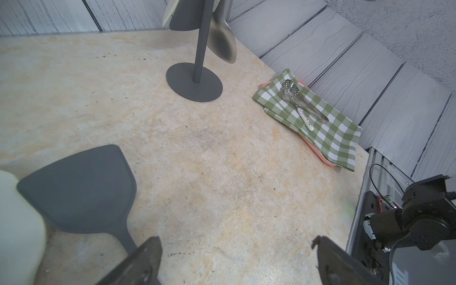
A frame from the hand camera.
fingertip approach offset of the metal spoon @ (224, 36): 33.4 centimeters
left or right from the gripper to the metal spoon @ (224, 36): Left
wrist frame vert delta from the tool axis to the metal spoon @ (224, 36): 13.8 centimeters up
